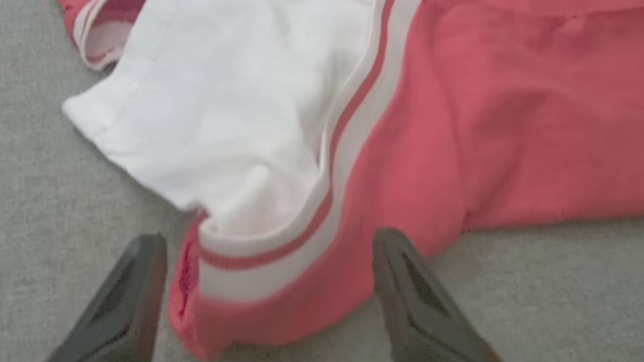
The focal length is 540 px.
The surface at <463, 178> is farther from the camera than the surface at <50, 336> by four centimetres.
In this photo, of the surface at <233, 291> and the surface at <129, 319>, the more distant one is the surface at <233, 291>.
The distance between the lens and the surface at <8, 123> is seventeen centimetres.
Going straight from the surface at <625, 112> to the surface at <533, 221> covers seven centimetres.
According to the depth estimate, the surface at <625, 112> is twenty-one centimetres from the camera.
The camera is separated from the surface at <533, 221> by eighteen centimetres.
